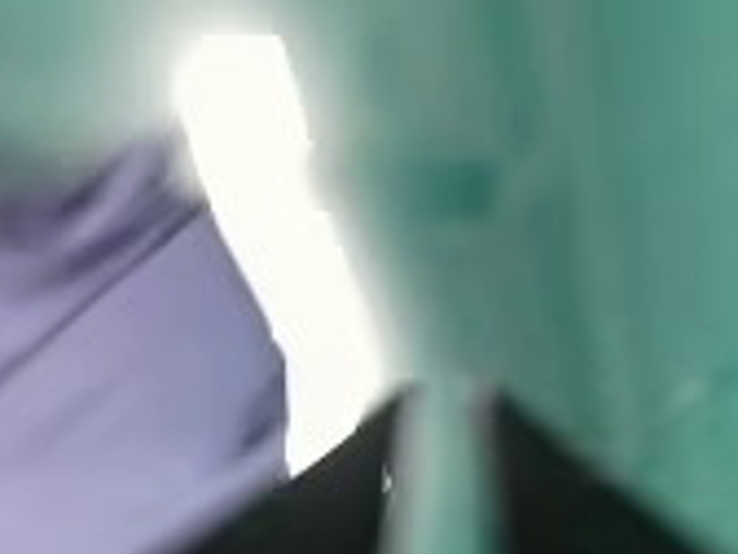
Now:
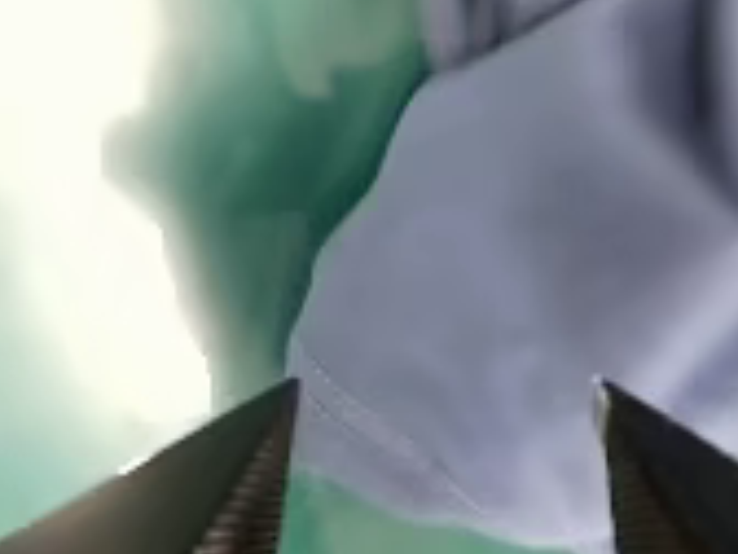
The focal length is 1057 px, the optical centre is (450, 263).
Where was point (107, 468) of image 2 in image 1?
[430, 420]
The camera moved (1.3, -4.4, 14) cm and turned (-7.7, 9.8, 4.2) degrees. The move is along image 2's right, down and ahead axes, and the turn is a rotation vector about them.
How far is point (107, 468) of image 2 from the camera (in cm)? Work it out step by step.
In image 1: (430, 420)
Lens distortion: small
With the camera's turn undone = (430, 420) rotated by (7.7, -9.8, -4.2) degrees = (254, 286)
Disparity in y = 286 - 468 = -182 px
Pixels from centre = 286 - 263 = 23 px
Depth = (focal length * move down - pixels from centre * move ahead) / disparity = (1057 * (-4.4) - 23 * 14) / (-182) = (-4650.8 - 322) / (-182) = -4972.8 / (-182) = 27.3 cm
